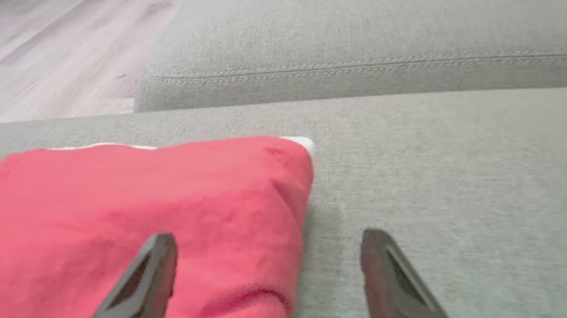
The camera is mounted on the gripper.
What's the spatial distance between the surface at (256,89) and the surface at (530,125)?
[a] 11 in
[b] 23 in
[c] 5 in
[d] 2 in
a
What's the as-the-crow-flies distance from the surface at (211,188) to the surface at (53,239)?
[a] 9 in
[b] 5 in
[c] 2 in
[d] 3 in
c
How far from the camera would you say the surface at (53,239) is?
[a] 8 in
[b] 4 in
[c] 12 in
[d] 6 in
d
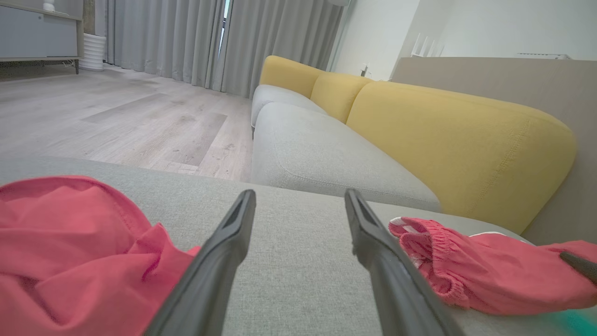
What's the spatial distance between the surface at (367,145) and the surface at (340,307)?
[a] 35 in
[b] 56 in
a
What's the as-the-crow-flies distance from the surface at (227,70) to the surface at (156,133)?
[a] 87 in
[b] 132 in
a
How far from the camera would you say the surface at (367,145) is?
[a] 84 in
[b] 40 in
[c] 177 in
b
